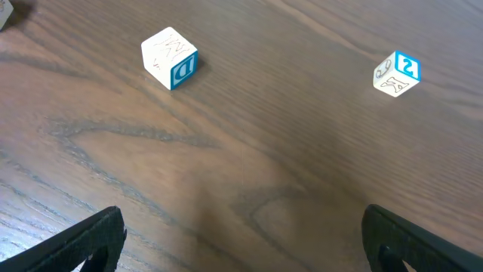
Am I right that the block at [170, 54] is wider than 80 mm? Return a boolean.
false
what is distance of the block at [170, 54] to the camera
The depth is 17.6 cm.
